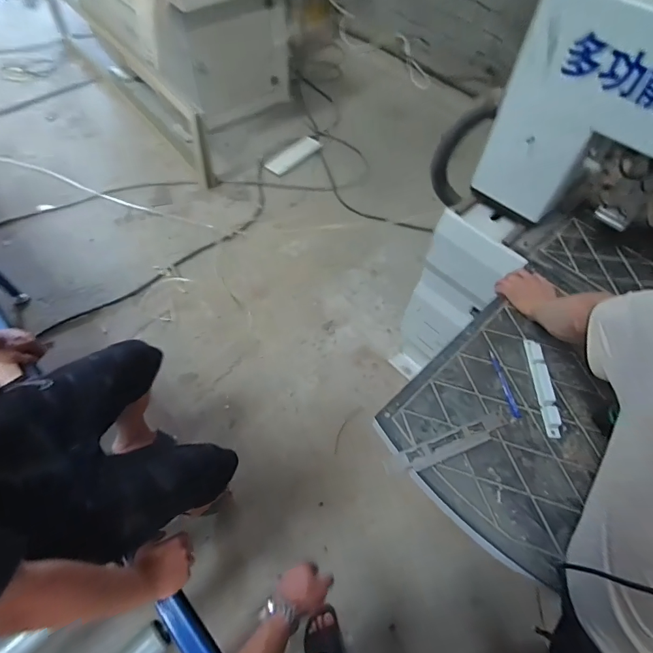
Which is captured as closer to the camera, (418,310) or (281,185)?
(418,310)

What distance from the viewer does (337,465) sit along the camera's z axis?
4.942 feet

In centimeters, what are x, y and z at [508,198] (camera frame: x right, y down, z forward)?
(46.8, -32.8, 101.3)

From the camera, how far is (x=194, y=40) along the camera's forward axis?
2.135m

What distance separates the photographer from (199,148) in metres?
2.105

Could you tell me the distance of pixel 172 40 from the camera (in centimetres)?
190.5

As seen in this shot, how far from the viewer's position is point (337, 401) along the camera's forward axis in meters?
1.587

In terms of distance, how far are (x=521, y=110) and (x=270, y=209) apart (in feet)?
5.070

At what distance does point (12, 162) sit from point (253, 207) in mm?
1311

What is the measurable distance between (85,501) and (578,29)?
1.239m

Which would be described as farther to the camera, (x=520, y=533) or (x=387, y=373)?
(x=387, y=373)

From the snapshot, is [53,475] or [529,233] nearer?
[53,475]

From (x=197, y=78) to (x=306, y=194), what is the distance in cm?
91.3

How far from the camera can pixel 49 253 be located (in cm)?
196.0

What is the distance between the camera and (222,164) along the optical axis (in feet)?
8.153

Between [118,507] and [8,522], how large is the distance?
0.558ft

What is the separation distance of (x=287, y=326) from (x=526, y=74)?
1282mm

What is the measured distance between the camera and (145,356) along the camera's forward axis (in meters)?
1.101

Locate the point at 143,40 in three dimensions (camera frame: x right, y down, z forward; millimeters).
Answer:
(-958, -1507, 2105)

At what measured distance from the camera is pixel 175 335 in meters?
1.831

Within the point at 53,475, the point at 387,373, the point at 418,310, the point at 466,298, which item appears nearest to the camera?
the point at 53,475

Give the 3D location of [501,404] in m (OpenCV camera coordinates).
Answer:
(0.344, 0.153, 0.777)

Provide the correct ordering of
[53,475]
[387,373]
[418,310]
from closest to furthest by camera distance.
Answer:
[53,475] < [418,310] < [387,373]
